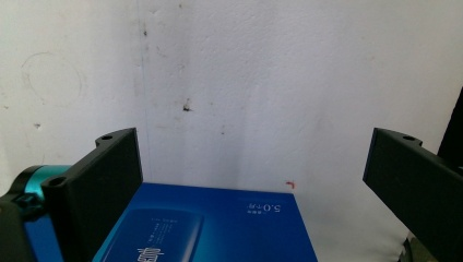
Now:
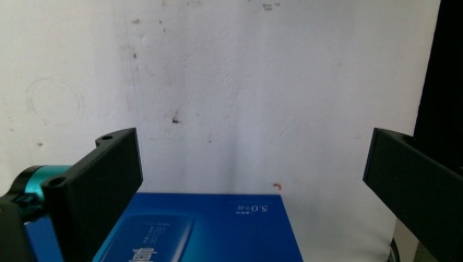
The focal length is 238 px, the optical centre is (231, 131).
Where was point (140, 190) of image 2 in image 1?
[144, 182]
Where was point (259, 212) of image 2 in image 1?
[271, 212]
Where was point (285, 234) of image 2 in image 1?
[301, 239]
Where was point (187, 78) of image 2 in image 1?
[202, 62]
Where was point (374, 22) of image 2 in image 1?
[418, 11]
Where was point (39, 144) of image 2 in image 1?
[37, 125]
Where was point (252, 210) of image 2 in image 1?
[264, 209]
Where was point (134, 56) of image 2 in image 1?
[145, 33]
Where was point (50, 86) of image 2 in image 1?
[50, 62]
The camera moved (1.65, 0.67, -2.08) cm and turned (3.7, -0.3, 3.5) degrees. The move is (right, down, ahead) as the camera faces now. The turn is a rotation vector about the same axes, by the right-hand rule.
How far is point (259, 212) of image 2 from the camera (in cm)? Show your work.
Same point in image 1: (271, 212)
Lens distortion: small
Without the rotation = (271, 212) rotated by (-3.7, 0.3, -3.5) degrees = (279, 227)
Parallax in x = 279 − 259 = 20 px
Pixels from centre = 279 − 231 = 48 px
Depth = (focal length × move right − pixels from centre × move ahead) ÷ parallax = (238 × 1.65 − 48 × (-2.08)) ÷ 20 = (392.7 − (-99.84)) ÷ 20 = 492.54 ÷ 20 = 24.6 cm
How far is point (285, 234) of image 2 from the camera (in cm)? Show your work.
Same point in image 1: (301, 239)
Lens distortion: small
Without the rotation = (301, 239) rotated by (-3.7, 0.3, -3.5) degrees = (312, 254)
Parallax in x = 312 − 285 = 27 px
Pixels from centre = 312 − 231 = 81 px
Depth = (focal length × move right − pixels from centre × move ahead) ÷ parallax = (238 × 1.65 − 81 × (-2.08)) ÷ 27 = (392.7 − (-168.48)) ÷ 27 = 561.18 ÷ 27 = 20.8 cm
